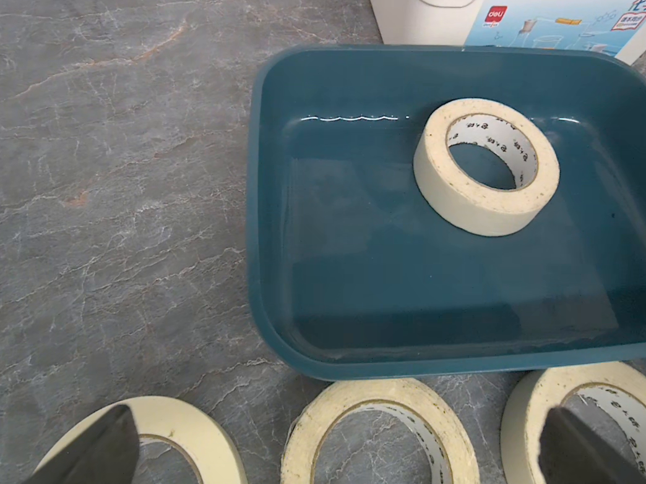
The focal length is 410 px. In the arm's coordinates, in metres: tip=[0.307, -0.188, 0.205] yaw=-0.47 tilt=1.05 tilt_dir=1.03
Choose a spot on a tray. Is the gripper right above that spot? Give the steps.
Tray: pixel (630, 275)
Spot straight below the gripper: (297, 460)
Offset right in the image ≈ 0.273 m
Offset up in the image ≈ 0.127 m
Image right, in the arm's axes = (cos(yaw), sin(yaw)) = (cos(-0.47), sin(-0.47)) = (0.892, -0.453)
Image up, in the arm's axes = (-sin(yaw), cos(yaw)) = (0.453, 0.892)
Move = offset right · image right + offset up · image up = 0.273 · (0.892, -0.453) + 0.127 · (0.453, 0.892) = (0.301, -0.010) m
Target = tip + move = (0.307, -0.188) + (0.301, -0.010) = (0.608, -0.198) m
Distance to move = √(0.301² + (-0.010)²) = 0.301 m
Lined up (within 0.02 m)? 0.301 ≥ 0.02, so no
